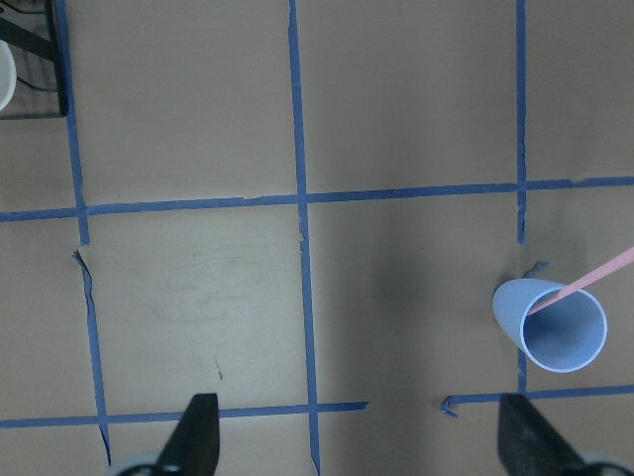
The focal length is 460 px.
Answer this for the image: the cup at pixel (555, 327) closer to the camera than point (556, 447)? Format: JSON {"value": false}
